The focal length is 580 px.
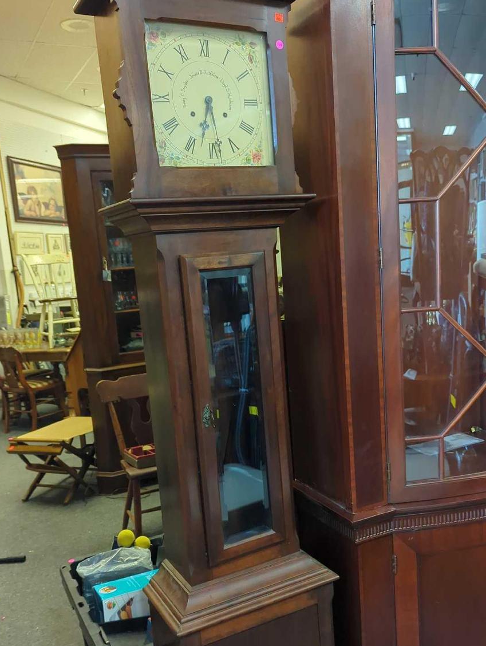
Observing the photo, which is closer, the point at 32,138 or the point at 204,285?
the point at 204,285

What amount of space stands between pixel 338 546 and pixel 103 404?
97.8 inches

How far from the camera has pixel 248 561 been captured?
5.08ft

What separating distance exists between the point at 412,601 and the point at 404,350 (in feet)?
2.44

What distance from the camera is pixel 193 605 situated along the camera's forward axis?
1448 millimetres

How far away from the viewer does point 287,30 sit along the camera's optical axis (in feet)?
5.55

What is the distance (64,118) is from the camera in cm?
766

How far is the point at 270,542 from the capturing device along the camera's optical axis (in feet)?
5.17

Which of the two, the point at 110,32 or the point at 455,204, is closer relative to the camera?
the point at 110,32

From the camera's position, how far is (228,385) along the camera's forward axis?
155 cm

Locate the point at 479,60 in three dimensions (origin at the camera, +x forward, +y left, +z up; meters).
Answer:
(1.71, -0.68, 0.75)

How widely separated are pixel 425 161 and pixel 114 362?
2.74m

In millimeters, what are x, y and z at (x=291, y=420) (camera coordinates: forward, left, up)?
(1837, -155, -310)

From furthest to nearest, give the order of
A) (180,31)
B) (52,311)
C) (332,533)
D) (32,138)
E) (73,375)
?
(32,138) > (52,311) > (73,375) > (332,533) > (180,31)

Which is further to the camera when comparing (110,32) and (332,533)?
(332,533)

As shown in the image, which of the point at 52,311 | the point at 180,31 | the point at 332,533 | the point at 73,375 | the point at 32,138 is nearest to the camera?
the point at 180,31

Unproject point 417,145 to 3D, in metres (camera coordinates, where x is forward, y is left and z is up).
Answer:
(1.67, -0.49, 0.50)

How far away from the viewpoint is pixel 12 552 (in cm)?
313

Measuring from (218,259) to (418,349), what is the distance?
2.18 ft

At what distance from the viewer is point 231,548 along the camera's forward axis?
1.52 meters

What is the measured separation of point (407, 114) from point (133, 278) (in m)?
2.80

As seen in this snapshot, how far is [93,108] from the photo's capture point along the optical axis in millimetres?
8169

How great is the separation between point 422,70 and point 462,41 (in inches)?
6.3
